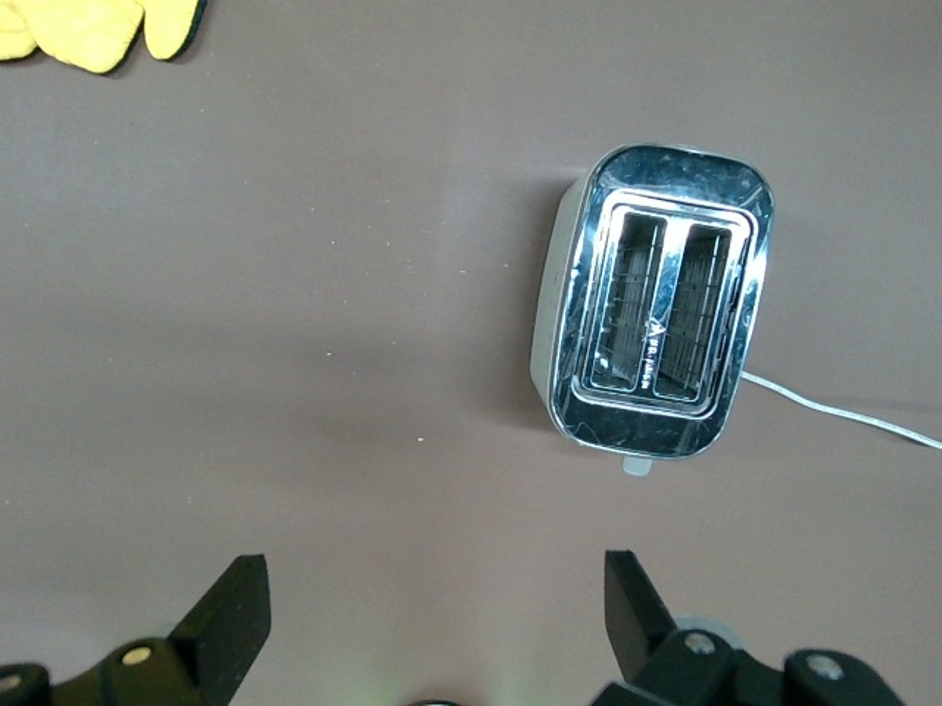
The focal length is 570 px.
Question: How far ahead of the fingertips is the toaster, measured along the gripper's pointing direction?
Answer: Close to 29.5 centimetres.

Question: In which lateral direction, left or right, does the toaster sit relative to the gripper?
Answer: Right, as far as I can tell.

Question: To aim straight at the toaster, how far up or down in the end effector's frame should the gripper travel?
Answer: Shift 5.6 centimetres up to line up.

